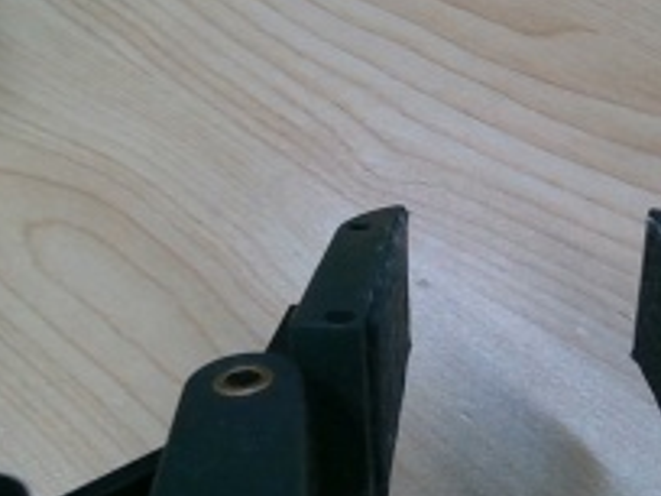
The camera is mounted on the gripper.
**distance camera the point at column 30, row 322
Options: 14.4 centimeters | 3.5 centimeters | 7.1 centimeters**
14.4 centimeters

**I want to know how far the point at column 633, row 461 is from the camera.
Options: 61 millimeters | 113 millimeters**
113 millimeters

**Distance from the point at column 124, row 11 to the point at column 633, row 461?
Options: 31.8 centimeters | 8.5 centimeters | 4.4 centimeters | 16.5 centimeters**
16.5 centimeters

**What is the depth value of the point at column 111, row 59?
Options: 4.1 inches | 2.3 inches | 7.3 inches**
7.3 inches

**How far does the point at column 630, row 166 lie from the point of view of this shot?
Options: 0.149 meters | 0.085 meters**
0.149 meters

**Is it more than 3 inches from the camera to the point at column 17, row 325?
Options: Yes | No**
Yes

